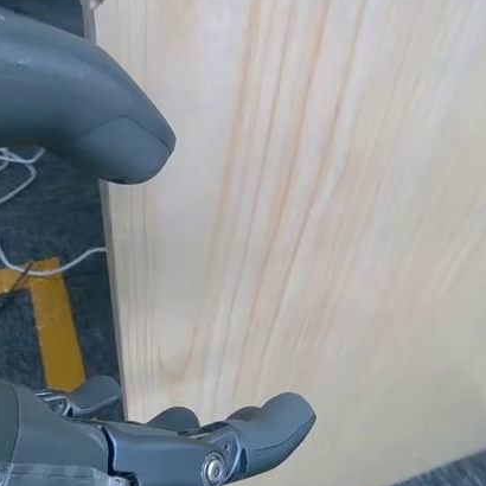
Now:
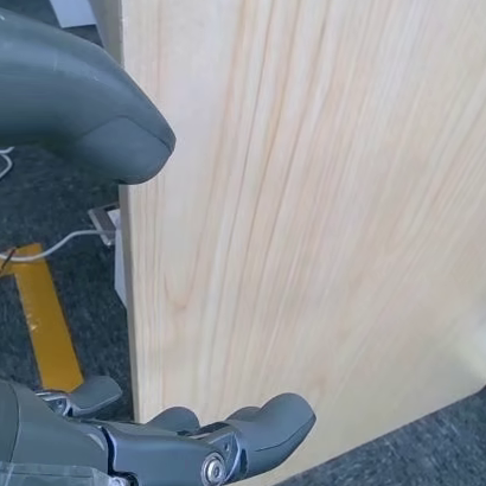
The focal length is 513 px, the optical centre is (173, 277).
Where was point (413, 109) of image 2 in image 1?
[443, 179]
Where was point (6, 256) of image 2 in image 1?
[23, 269]
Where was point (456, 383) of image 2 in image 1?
[482, 428]
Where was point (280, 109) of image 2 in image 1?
[289, 182]
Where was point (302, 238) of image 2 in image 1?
[314, 306]
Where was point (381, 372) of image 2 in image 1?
[399, 427]
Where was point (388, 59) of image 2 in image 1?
[416, 130]
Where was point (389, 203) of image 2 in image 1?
[413, 270]
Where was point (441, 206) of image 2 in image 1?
[472, 272]
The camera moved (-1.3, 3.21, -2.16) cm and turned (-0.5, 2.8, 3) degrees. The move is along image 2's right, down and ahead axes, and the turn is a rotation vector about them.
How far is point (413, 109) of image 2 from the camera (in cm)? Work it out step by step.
Match in image 1: (443, 179)
Lens distortion: small
Corrected for the turn = (443, 179) rotated by (0.5, -2.8, -3) degrees = (407, 164)
Parallax in y = 164 − 109 = 55 px
Pixels from centre = 164 − 277 = -113 px
Depth = (focal length × move down − pixels from centre × move ahead) ÷ parallax = (513 × 3.21 − (-113) × (-2.16)) ÷ 55 = (1646.73 − 244.08) ÷ 55 = 1402.65 ÷ 55 = 25.5 cm
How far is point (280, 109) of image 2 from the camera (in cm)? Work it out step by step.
Match in image 1: (289, 182)
Lens distortion: small
Corrected for the turn = (289, 182) rotated by (0.5, -2.8, -3) degrees = (258, 173)
Parallax in y = 173 − 109 = 64 px
Pixels from centre = 173 − 277 = -104 px
Depth = (focal length × move down − pixels from centre × move ahead) ÷ parallax = (513 × 3.21 − (-104) × (-2.16)) ÷ 64 = (1646.73 − 224.64) ÷ 64 = 1422.09 ÷ 64 = 22.2 cm
